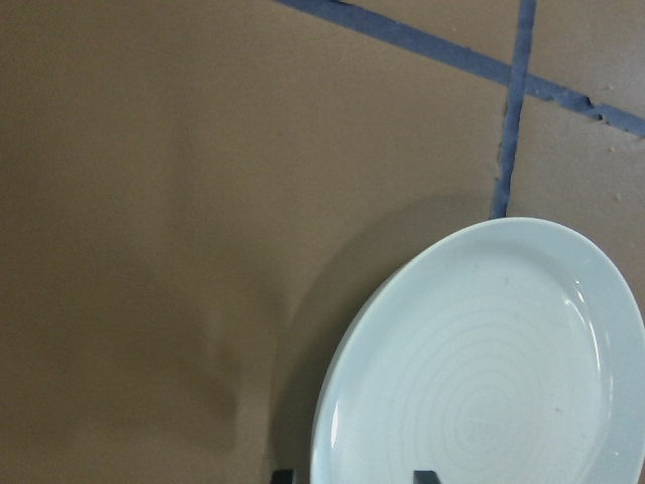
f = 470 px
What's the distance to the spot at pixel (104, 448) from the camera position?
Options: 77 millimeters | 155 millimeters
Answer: 155 millimeters
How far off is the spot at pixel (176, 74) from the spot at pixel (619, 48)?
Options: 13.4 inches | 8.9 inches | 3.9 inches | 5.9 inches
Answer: 8.9 inches
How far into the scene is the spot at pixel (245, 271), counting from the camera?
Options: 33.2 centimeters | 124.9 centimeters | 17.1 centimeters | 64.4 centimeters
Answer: 17.1 centimeters
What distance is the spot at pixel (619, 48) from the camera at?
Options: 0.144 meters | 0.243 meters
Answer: 0.243 meters
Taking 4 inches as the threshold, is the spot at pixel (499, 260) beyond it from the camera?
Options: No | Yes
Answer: Yes
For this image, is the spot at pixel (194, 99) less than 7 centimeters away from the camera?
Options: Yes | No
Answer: No
